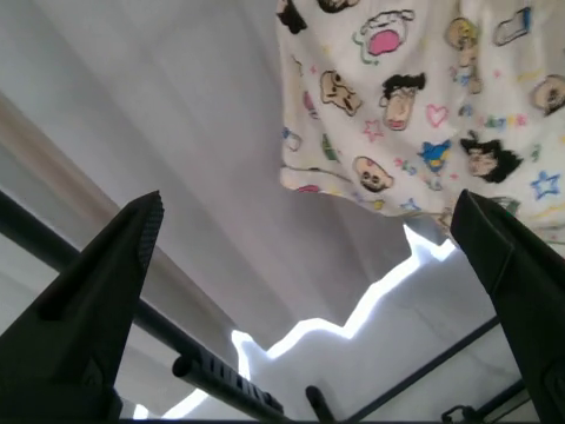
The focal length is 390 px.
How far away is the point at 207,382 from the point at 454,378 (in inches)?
28.94

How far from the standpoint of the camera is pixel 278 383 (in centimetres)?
104.8

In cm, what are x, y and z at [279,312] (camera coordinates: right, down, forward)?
(-0.9, 28.6, 108.1)

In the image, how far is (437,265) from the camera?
109.2cm

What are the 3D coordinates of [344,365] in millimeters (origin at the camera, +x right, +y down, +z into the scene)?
(164, 412, 1021)

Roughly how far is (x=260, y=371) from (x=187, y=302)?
319 mm

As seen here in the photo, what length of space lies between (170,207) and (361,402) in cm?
67.2

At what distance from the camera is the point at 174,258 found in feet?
2.824

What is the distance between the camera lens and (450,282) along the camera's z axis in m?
1.058

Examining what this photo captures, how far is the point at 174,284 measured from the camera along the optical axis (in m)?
0.900

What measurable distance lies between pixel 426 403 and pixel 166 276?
684 mm

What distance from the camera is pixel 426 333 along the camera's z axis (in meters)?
1.001

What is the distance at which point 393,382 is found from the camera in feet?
3.142

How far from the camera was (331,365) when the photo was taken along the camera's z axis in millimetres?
1031

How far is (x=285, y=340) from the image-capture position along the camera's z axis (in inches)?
43.57

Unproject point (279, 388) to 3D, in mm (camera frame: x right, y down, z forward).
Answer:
(-9, 481, 1039)
